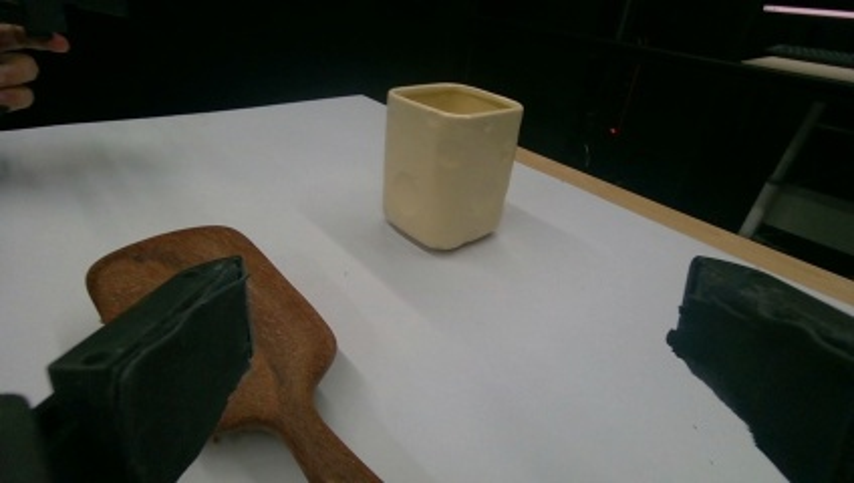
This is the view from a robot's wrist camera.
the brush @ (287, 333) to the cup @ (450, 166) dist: 16 cm
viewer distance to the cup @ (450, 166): 30 cm
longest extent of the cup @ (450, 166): 14 cm
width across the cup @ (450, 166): 10 cm
